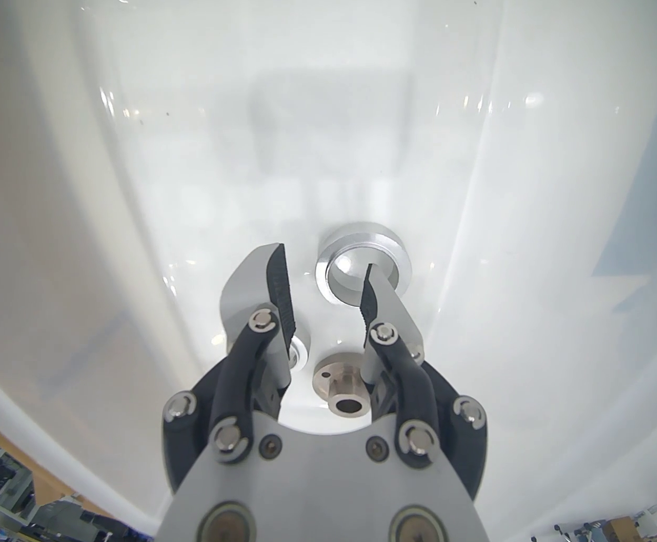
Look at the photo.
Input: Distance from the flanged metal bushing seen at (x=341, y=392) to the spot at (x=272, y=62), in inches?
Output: 7.3 in
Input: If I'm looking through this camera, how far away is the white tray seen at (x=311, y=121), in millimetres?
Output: 109 mm
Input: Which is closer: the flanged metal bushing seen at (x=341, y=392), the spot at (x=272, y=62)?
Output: the spot at (x=272, y=62)
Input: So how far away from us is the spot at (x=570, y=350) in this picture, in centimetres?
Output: 16.8 cm
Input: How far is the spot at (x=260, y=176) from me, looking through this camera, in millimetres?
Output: 122 mm
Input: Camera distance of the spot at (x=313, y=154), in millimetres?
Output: 116 mm
